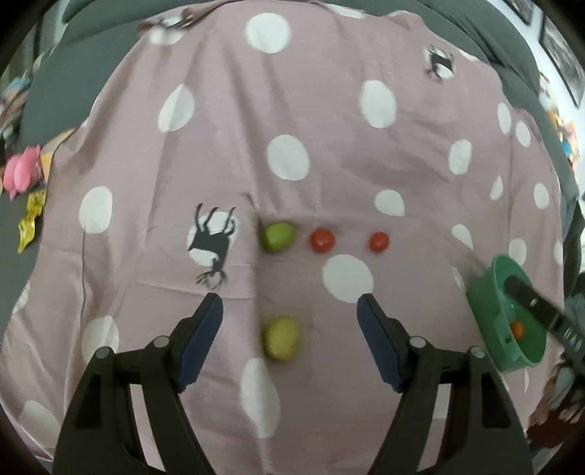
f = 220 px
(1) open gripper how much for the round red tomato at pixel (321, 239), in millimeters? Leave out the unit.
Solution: 32
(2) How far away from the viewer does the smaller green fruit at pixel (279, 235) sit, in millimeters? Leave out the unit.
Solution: 261
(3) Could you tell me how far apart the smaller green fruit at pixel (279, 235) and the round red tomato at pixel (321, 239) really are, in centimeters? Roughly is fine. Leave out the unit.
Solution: 5
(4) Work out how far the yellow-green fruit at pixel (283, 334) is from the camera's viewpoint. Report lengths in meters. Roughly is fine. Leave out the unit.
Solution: 0.18
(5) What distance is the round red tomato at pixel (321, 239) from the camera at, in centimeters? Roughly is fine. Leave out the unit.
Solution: 28
